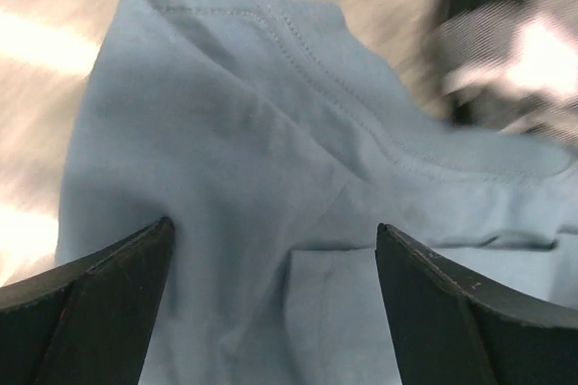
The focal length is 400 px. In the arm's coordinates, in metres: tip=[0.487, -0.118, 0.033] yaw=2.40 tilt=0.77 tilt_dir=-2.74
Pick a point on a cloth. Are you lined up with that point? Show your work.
Cloth: at (239, 118)
Going straight down, the gripper lands at: (262, 222)
Gap right in the image ≈ -0.008 m
Gap up in the image ≈ 0.041 m
Image right, in the arm's axes = (cos(yaw), sin(yaw)) = (cos(2.40), sin(2.40)) = (-0.737, 0.675)
Image up, in the arm's axes = (-sin(yaw), cos(yaw)) = (-0.675, -0.737)
Move = gap right × image right + gap up × image up = -0.008 × (-0.737, 0.675) + 0.041 × (-0.675, -0.737) = (-0.022, -0.036) m
New position = tip + move = (0.487, -0.118) + (-0.022, -0.036) = (0.465, -0.154) m
Distance to move = √((-0.022)² + (-0.036)²) = 0.042 m
Lined up (within 0.02 m)? 0.042 ≥ 0.02, so no
